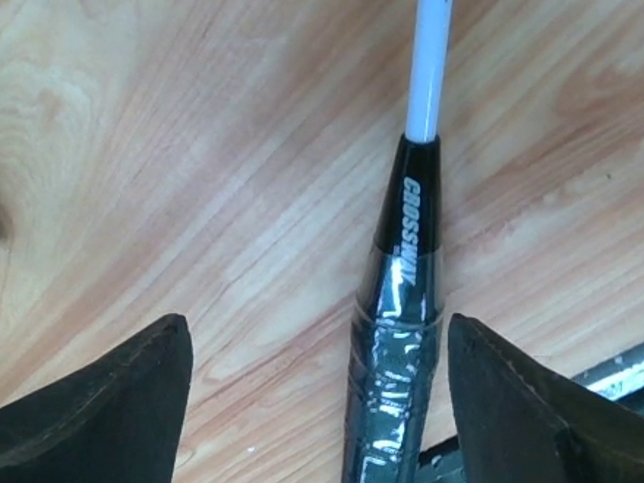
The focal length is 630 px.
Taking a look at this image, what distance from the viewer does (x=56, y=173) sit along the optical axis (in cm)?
18.8

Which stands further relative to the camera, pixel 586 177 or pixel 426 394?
pixel 426 394

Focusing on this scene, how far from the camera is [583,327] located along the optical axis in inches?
7.28

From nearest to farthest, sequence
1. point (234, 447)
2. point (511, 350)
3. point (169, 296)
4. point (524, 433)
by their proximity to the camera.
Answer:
point (524, 433) < point (511, 350) < point (169, 296) < point (234, 447)

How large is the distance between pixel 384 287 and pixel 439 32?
63 mm

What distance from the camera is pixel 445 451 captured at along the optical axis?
22.9 cm

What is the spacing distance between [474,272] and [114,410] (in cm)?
11.6

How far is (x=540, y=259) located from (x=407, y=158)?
5.6 centimetres

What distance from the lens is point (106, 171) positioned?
0.185m

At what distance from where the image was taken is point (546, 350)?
7.59 inches

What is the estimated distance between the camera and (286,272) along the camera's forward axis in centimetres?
19.4

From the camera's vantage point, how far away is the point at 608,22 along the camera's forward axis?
13.6cm

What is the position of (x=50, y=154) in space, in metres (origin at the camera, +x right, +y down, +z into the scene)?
(-0.080, -0.026, 0.185)

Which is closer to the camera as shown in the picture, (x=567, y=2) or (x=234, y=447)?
(x=567, y=2)

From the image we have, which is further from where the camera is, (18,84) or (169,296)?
(169,296)

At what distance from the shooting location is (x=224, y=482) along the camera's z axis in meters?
0.267

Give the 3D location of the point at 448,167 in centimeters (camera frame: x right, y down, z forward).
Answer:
(3.3, -1.9, 16.4)

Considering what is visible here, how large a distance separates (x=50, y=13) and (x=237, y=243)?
0.080 m

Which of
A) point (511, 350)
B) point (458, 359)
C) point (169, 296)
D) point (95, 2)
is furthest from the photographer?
point (169, 296)

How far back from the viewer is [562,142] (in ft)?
0.505

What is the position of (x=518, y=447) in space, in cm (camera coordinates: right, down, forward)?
(2.9, 3.0, 9.2)

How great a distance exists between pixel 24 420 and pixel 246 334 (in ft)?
0.431

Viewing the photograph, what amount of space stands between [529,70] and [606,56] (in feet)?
0.055
